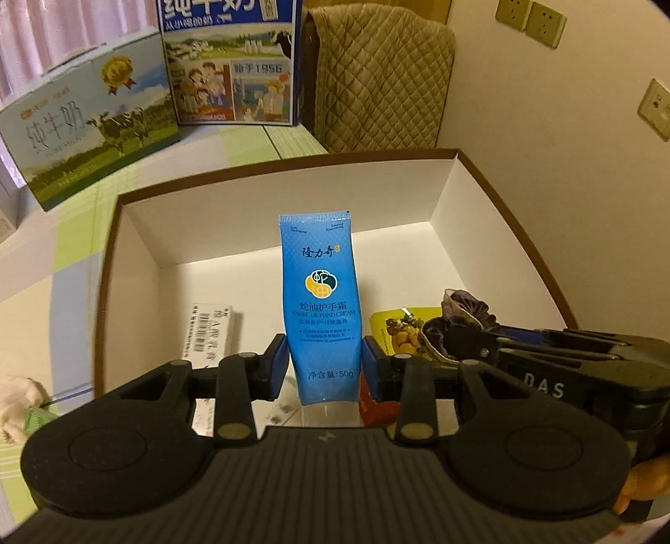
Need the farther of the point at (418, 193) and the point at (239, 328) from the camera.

point at (418, 193)

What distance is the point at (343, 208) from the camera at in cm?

32.2

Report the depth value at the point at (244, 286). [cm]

31.5

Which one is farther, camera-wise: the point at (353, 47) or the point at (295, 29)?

point at (353, 47)

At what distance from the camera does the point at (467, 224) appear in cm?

31.2

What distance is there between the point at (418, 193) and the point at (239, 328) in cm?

23.9

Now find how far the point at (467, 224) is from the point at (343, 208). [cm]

13.5

